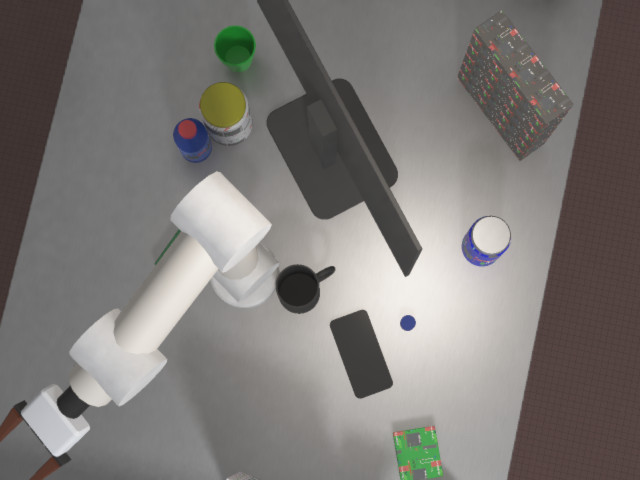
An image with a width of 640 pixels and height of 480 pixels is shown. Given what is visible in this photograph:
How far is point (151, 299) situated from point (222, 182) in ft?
0.606

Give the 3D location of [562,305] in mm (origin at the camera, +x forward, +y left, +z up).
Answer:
(3131, -572, -154)

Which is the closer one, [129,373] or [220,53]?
[129,373]

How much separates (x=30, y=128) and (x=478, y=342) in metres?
1.387

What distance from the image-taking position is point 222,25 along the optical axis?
7.895 ft

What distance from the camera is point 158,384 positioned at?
2318 mm

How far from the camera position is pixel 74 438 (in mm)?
1884

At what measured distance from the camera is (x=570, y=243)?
3.151 m

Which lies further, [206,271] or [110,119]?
[110,119]

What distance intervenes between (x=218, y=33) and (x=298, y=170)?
0.278 meters

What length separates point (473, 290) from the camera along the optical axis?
7.662 feet

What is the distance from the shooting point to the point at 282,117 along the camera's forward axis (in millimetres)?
2371

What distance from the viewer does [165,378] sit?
231.9cm

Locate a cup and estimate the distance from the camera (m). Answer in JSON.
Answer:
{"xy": [235, 47], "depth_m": 2.396}

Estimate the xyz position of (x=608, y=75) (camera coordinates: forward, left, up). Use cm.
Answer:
(320.7, -69.7, 39.7)

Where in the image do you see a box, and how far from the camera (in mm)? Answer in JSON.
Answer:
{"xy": [512, 86], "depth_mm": 2109}

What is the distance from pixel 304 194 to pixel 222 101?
0.235 meters

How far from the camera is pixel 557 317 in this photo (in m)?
3.127

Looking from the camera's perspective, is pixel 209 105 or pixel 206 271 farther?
pixel 209 105
